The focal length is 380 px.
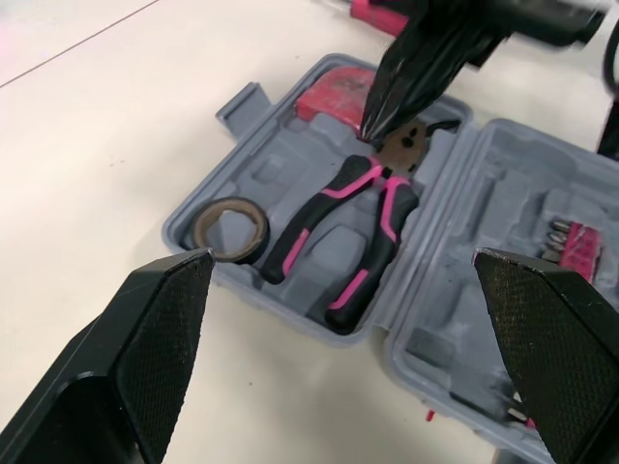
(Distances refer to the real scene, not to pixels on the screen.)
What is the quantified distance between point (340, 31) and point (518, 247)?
0.243 m

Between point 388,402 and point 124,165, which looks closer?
point 388,402

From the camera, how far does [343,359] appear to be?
0.186m

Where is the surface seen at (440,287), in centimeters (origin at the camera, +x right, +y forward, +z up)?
(7.0, 20.4, -3.0)

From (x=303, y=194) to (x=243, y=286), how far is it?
7.1cm

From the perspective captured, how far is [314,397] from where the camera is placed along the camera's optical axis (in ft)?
0.579

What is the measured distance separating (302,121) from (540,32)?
14.7cm

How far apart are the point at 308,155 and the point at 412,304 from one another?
0.388 feet

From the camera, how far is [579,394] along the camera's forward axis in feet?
0.208

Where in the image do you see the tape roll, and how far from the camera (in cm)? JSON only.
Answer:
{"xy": [231, 228], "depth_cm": 21.5}

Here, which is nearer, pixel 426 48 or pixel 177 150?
pixel 426 48

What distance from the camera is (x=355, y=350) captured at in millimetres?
189

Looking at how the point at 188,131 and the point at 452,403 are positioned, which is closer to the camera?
the point at 452,403

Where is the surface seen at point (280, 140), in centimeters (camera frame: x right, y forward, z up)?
(-2.0, 25.4, 6.0)

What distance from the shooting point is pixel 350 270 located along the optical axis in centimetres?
20.8

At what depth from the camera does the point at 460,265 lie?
0.698 feet

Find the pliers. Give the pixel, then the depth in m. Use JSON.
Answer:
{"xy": [389, 218], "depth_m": 0.215}

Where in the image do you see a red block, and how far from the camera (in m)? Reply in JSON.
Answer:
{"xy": [335, 92], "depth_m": 0.269}

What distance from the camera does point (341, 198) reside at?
0.728ft

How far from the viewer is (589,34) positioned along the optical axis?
0.158 meters
